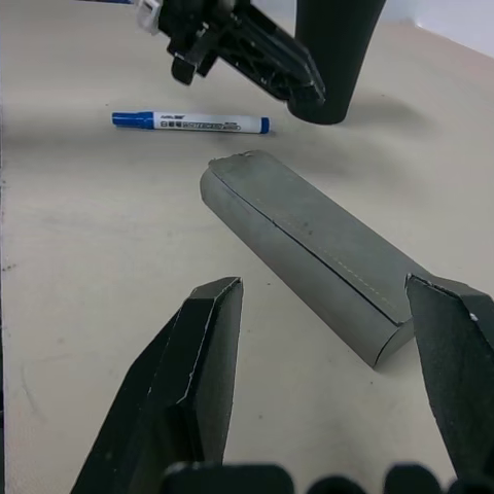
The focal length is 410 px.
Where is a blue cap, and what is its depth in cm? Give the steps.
Pixel: (134, 120)
Edges: (112, 120), (152, 120)
Apparent span = 152 - 112 = 40 px
True span ≈ 3.2 cm
Distance = focal length * true span / apparent span = 410 * 3.2 / 40 = 32.8 cm
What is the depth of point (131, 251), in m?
0.22
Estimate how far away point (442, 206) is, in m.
0.31
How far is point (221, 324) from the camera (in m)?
0.08
